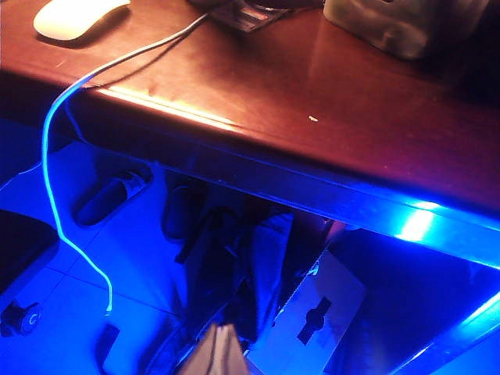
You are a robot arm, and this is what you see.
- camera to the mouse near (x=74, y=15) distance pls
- 14.1 inches
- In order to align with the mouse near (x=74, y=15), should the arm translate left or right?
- Left
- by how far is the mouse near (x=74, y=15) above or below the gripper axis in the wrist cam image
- Up 2.3 inches
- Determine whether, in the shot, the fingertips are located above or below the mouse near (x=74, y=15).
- Below
